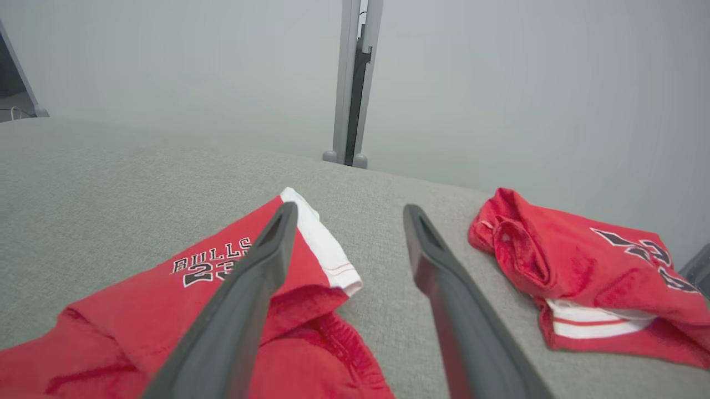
real distance pixel (x=627, y=266) to pixel (x=440, y=54)	19.8 inches.
pixel (x=510, y=149) distance to camera	25.2 inches.
closer to camera (pixel (x=488, y=253) vs pixel (x=95, y=380))	Pixel (x=95, y=380).
